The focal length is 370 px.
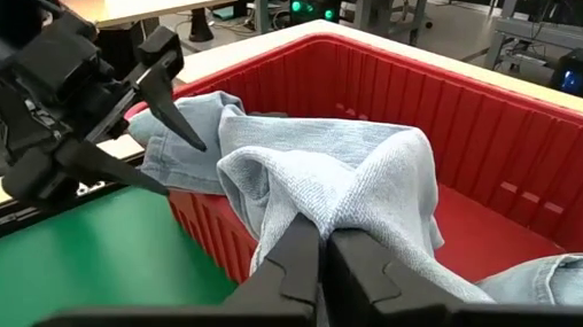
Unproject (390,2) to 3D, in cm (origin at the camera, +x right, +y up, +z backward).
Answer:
(78.2, 127.0, -297.3)

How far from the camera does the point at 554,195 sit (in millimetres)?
537

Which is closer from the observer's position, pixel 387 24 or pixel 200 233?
pixel 200 233

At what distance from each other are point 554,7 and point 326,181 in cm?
286.2

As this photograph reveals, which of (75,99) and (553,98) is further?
(553,98)

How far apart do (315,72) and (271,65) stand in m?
0.127

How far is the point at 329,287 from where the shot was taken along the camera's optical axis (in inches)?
3.38

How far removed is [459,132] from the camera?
23.98 inches

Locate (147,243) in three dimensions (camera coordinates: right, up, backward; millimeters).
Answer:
(-245, -136, -619)

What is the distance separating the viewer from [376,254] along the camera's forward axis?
7.6cm

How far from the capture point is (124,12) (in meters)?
1.839

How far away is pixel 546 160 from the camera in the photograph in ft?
1.725

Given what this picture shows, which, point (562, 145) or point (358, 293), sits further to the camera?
point (562, 145)

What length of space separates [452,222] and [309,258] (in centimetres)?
60.2

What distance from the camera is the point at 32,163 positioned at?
27.9 cm

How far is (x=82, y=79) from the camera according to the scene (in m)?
0.288

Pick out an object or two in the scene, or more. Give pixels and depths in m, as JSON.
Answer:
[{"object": "shirt", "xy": [309, 200], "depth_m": 0.099}]

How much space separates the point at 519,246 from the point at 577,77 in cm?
216.2
